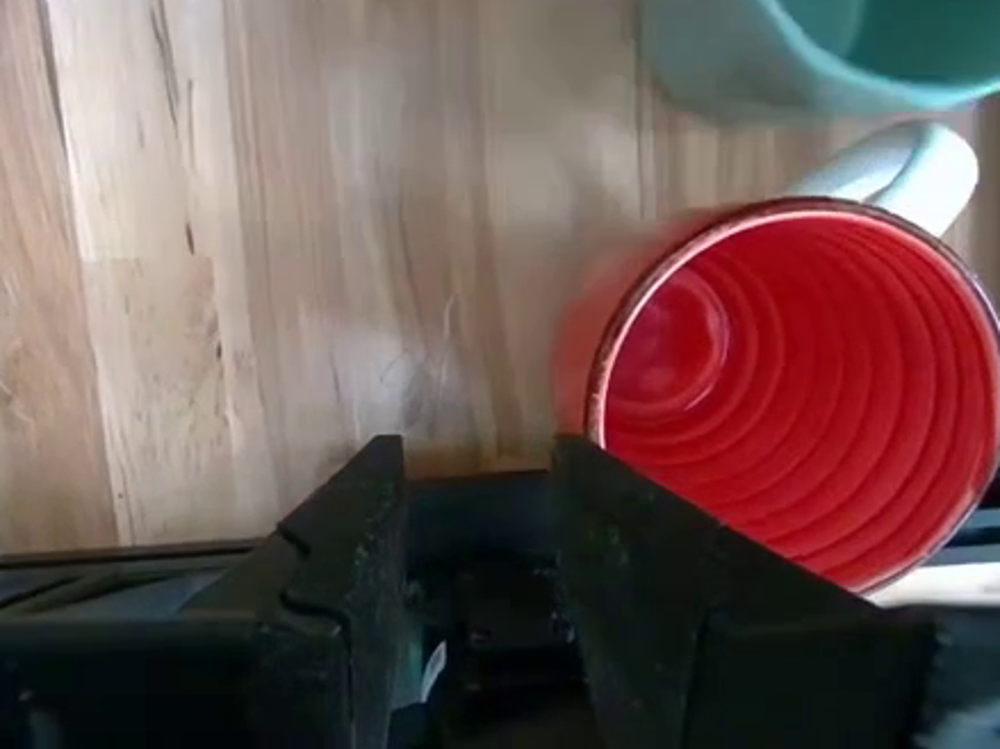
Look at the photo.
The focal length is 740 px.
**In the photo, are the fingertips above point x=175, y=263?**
No.

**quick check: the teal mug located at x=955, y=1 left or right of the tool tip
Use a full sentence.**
Relative to the gripper, the teal mug located at x=955, y=1 is on the right.

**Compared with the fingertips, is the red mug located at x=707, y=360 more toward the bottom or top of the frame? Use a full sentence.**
The red mug located at x=707, y=360 is closer to the top edge than the fingertips.

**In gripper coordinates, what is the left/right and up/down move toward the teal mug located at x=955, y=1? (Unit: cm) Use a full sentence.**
Aligning the claw with the teal mug located at x=955, y=1 in the tool frame takes 13.2 cm to the right and 7.3 cm up.

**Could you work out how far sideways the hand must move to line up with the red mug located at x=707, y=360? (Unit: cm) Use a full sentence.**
The left/right displacement of the red mug located at x=707, y=360 relative to the tool tip is 8.1 cm to the right.

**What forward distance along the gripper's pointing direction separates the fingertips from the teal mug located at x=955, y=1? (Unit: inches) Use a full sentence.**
The gripper's remaining advance to be level with the teal mug located at x=955, y=1 is 4.6 in.

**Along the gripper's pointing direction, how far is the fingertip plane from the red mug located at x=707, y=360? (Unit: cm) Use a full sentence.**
Looking down the gripper's axis, the fingertips are behind the red mug located at x=707, y=360 by 12.1 cm.

